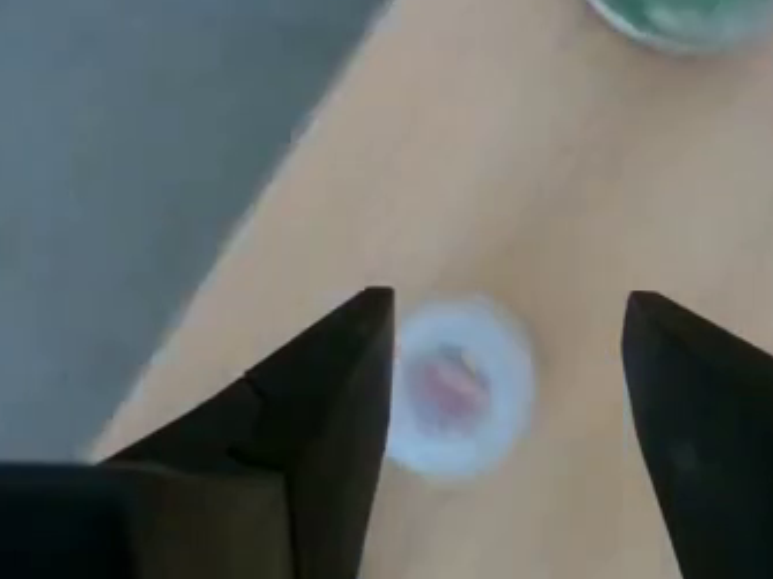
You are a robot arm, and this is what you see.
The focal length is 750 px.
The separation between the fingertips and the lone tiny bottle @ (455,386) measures 4 in.
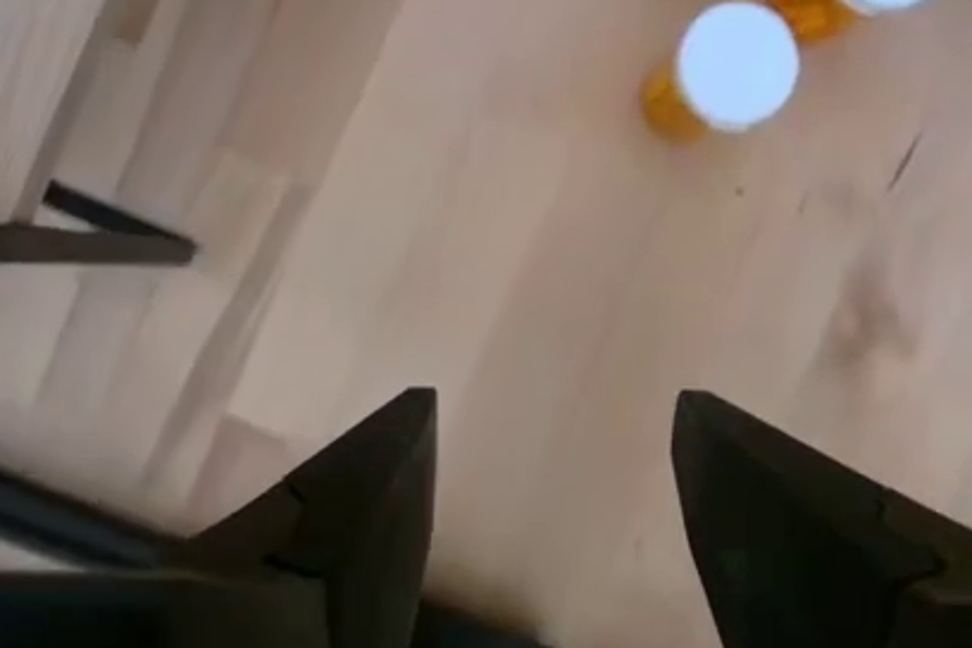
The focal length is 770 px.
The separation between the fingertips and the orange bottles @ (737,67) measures 8 in.
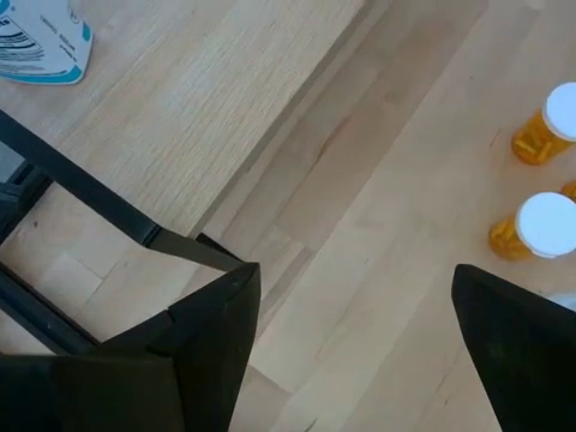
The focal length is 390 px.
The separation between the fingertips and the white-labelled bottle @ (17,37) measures 7 in.
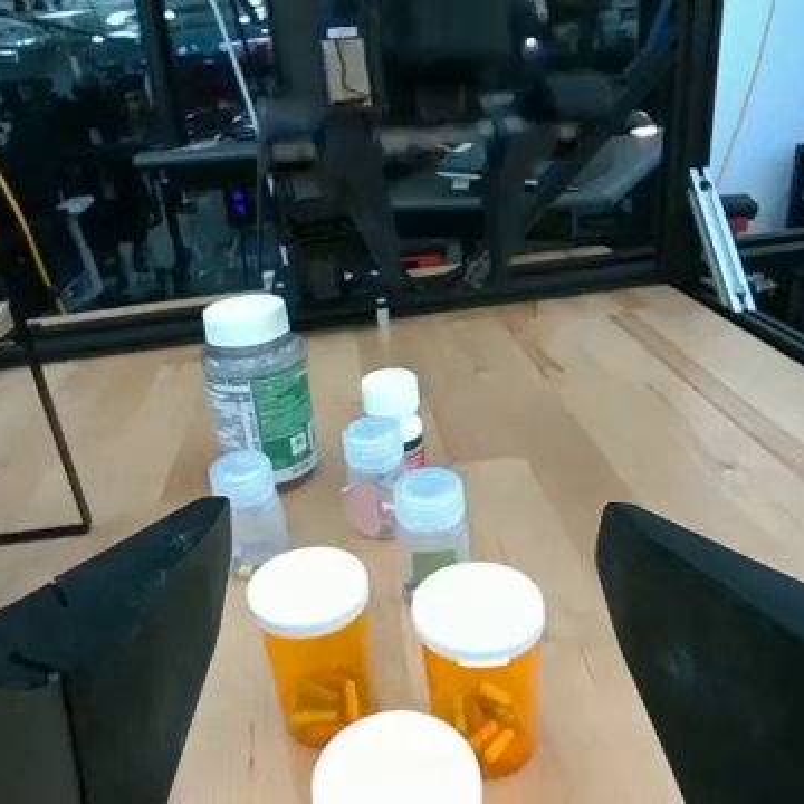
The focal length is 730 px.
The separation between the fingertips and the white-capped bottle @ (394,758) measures 4 in.
